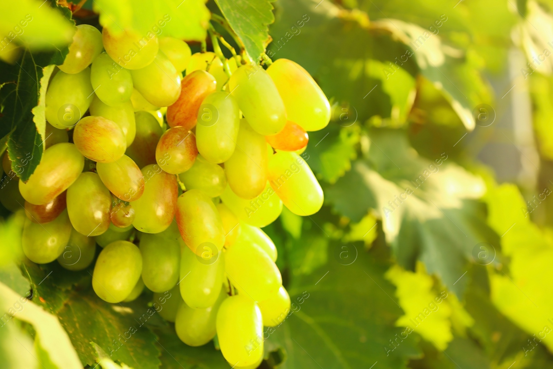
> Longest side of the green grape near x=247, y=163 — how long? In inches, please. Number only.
1.1
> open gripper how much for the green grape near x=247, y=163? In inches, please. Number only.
0.6
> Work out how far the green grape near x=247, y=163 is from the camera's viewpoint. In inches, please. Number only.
8.6
